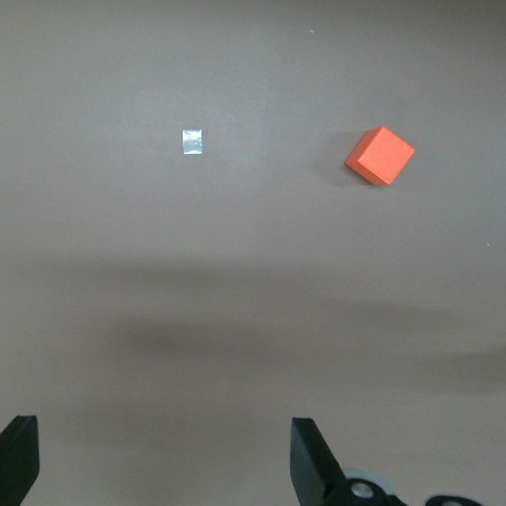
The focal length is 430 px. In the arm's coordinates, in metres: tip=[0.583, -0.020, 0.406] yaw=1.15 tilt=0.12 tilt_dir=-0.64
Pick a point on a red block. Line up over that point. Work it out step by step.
Red block: at (382, 154)
Going straight down, the gripper lands at: (193, 246)
Error right in the picture ≈ 0.225 m
Error up in the picture ≈ 0.113 m
Picture right, in the arm's axes = (cos(yaw), sin(yaw)) = (cos(1.15), sin(1.15)) = (0.408, 0.913)
Picture up, in the arm's axes = (-sin(yaw), cos(yaw)) = (-0.913, 0.408)
Move = error right · picture right + error up · picture up = 0.225 · (0.408, 0.913) + 0.113 · (-0.913, 0.408) = (-0.011, 0.252) m
Goal = tip + move = (0.583, -0.020) + (-0.011, 0.252) = (0.572, 0.232) m
Length of the move = √((-0.011)² + 0.252²) = 0.252 m
Already lined up (within 0.02 m)? 0.252 ≥ 0.02, so no
